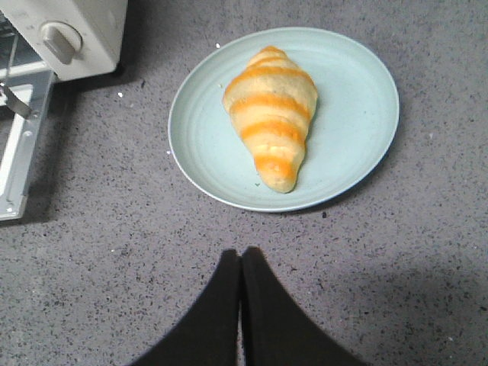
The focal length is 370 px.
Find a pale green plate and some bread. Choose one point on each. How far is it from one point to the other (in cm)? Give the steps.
Pale green plate: pixel (358, 99), depth ~ 34.2 cm
Bread: pixel (271, 113), depth ~ 30.7 cm
Difference across the image ~ 8.3 cm
Depth difference = 34.2 - 30.7 = 3.5 cm
Distance = sqrt(difference across the image**2 + depth difference**2) = sqrt(8.3**2 + 3.5**2) = 9.0 cm
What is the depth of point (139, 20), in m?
0.48
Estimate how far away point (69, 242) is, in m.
0.33
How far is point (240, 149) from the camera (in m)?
0.34
